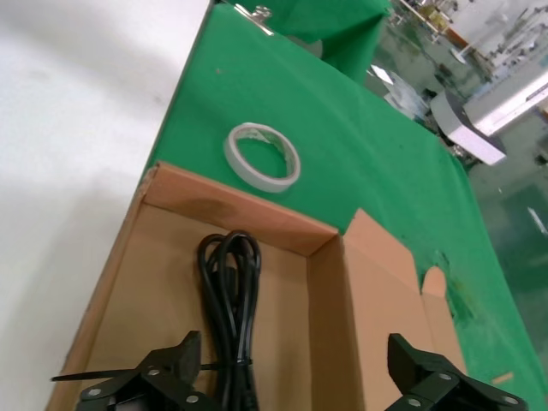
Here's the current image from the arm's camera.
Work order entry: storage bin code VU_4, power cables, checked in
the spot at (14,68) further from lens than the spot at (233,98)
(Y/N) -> N
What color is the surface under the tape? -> Green, like a cloth
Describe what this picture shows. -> An open cardboard box with a bundled black cable inside sits on a green cloth near a roll of pale tape, with black gripper fingers at the bottom edge.
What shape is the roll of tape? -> It is a round ring with an open middle.
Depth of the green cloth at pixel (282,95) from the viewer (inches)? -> 19.6 inches
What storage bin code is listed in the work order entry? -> VU_4
